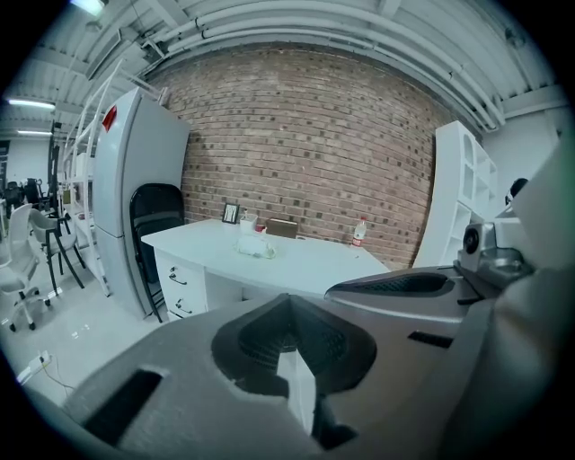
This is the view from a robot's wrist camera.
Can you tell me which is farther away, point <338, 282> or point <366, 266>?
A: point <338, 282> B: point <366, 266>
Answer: B
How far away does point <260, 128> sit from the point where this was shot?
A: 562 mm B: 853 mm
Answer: B
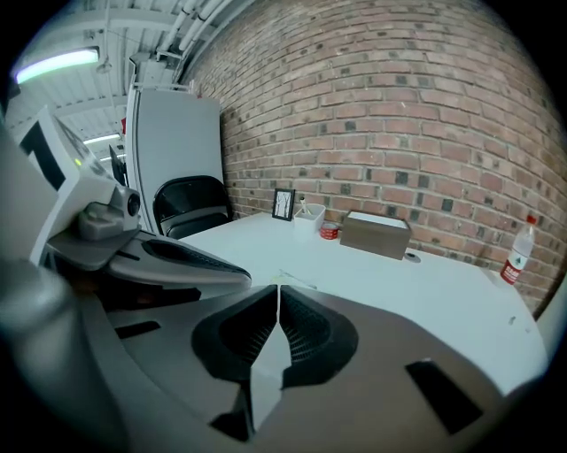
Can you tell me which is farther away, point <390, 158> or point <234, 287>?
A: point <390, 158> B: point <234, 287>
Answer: A
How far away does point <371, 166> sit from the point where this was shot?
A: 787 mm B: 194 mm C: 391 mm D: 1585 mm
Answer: C
